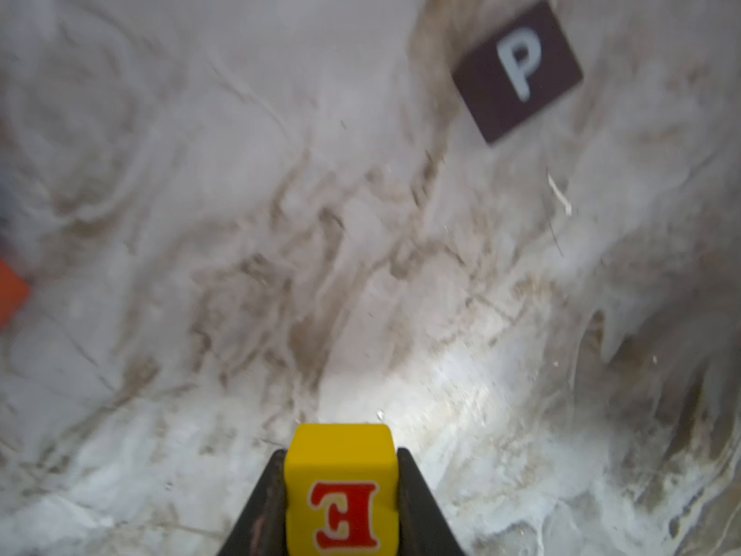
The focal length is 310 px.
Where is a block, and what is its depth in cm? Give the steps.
Location: (340, 466)
Endpoints: (286, 489), (397, 489)
Size in the image = 397 − 286 = 111 px
Real size ≈ 2.8 cm
Depth = focal length × real size ÷ size in the image = 310 × 2.8 ÷ 111 = 7.8 cm
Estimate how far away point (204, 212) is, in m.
0.127
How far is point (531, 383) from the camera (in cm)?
13.3
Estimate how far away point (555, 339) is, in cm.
13.0
